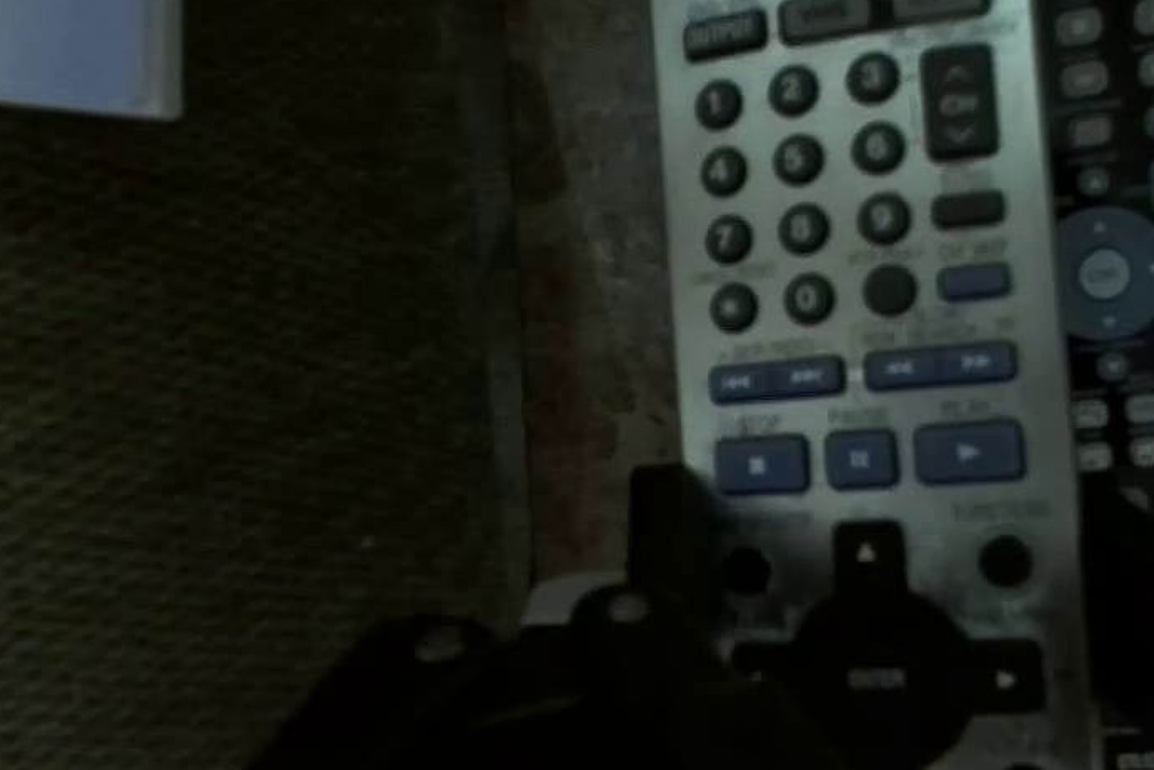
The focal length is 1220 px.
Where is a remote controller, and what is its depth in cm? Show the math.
Position in the image: (850, 75)
Edge pixels: (672, 310), (1056, 283)
Span in the image = √((1056 - 672)² + (310 - 283)²) = 385 px
Physical span ≈ 4.8 cm
Distance = focal length · physical span / span in the image = 1220 · 4.8 / 385 = 15.2 cm
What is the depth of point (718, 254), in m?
0.159
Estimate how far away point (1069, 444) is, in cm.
14.8
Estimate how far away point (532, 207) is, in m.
0.265
